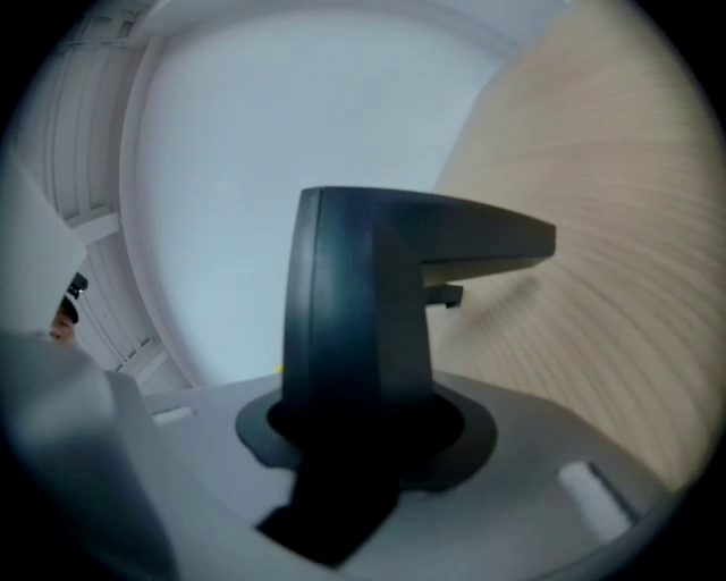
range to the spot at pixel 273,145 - 386 mm
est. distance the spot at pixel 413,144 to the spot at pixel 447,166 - 100 mm
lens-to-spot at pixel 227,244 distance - 584 mm
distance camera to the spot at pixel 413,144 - 342 mm
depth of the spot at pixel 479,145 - 218 mm
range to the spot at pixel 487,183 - 171 mm
